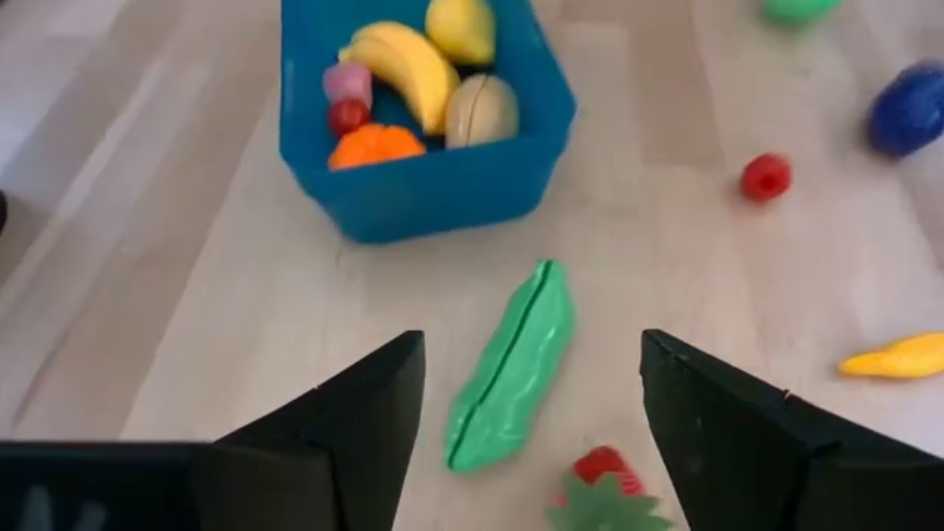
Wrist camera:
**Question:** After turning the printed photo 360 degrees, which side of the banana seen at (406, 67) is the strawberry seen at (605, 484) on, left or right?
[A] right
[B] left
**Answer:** A

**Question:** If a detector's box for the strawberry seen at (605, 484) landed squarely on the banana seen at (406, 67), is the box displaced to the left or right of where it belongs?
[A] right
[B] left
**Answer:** B

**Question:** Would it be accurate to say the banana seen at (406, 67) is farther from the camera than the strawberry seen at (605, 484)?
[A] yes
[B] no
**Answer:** A

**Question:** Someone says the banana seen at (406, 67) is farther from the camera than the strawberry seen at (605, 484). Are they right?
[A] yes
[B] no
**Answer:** A

